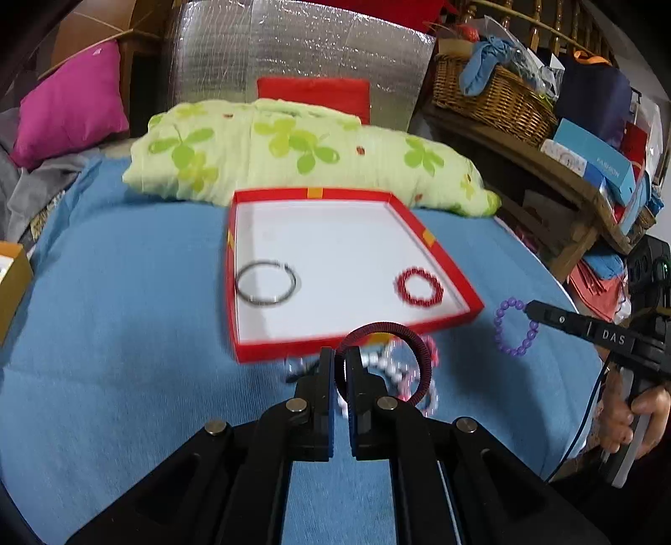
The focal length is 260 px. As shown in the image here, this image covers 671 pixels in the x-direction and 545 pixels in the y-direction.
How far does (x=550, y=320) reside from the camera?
6.67 inches

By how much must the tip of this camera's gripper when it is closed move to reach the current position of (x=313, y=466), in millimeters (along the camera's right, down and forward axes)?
(-15, 92, 21)

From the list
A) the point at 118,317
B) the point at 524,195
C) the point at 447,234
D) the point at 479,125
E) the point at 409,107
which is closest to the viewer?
the point at 118,317

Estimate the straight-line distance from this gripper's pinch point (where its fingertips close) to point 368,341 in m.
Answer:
0.105

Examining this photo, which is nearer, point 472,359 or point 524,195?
point 472,359

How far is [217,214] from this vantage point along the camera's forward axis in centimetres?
34.9

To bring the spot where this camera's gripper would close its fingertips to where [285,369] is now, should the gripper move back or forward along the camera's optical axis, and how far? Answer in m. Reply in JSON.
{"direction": "forward", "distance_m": 0.072}

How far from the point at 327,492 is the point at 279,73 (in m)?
1.081

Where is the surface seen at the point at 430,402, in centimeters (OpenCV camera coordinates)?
(8.3, 10.0, 19.7)

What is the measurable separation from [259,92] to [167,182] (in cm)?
66.1

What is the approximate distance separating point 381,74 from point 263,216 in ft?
2.829

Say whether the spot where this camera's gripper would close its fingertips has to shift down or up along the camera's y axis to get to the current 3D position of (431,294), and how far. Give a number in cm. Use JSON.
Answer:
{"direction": "up", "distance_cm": 2.6}

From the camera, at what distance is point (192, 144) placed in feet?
1.032

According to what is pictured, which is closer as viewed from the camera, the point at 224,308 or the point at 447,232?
the point at 224,308

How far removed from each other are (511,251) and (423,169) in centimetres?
26.8

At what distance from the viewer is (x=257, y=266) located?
0.277m

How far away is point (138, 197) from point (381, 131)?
48.6cm

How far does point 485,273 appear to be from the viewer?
0.376 m

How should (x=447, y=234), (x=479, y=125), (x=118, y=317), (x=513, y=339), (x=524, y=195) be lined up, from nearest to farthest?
(x=118, y=317), (x=513, y=339), (x=447, y=234), (x=479, y=125), (x=524, y=195)

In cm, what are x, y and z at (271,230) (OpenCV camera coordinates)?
(-8.5, -7.6, 32.9)

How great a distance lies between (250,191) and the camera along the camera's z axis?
0.353 meters

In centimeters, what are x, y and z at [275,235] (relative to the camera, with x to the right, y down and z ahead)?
(-7.7, -6.8, 32.3)

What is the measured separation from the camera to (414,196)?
454 millimetres

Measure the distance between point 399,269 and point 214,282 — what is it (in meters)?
0.219

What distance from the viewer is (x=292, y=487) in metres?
0.137

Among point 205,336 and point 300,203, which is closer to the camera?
point 205,336

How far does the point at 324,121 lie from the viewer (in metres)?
0.421
